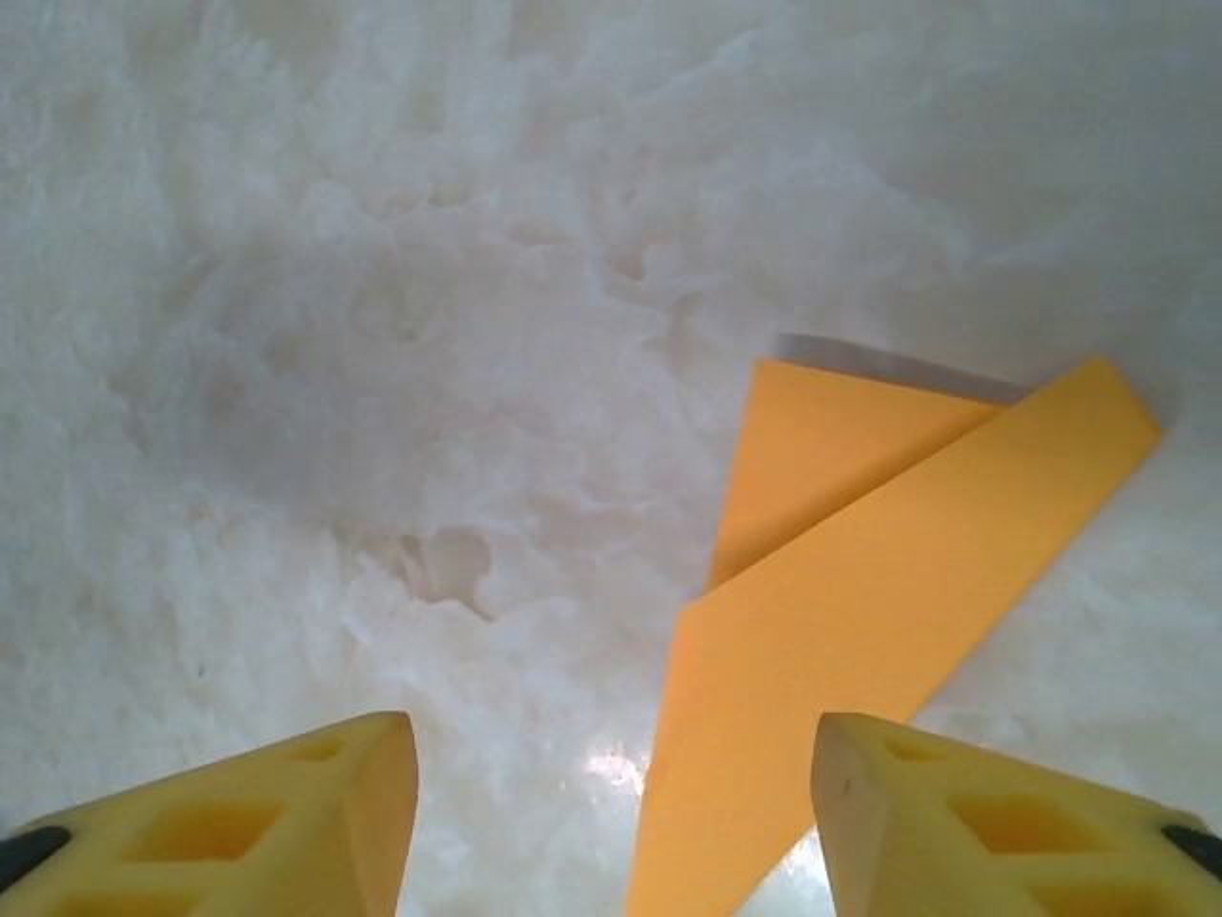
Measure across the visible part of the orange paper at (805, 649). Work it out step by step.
Physical span ≈ 13.4 cm
Edge pixels: (638, 836), (1038, 391)
Span in pixels = √((1038 − 638)² + (836 − 391)²) = 598 px
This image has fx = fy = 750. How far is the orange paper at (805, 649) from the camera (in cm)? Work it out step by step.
Distance from the camera = focal length × physical span ÷ span in pixels = 750 × 13.4 ÷ 598 = 16.8 cm
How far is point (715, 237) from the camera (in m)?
0.188
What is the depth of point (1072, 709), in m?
0.147
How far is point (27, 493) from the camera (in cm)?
41.4
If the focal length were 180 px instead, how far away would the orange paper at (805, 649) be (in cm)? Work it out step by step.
Distance from the camera = focal length × physical span ÷ span in pixels = 180 × 13.4 ÷ 598 = 4.0 cm
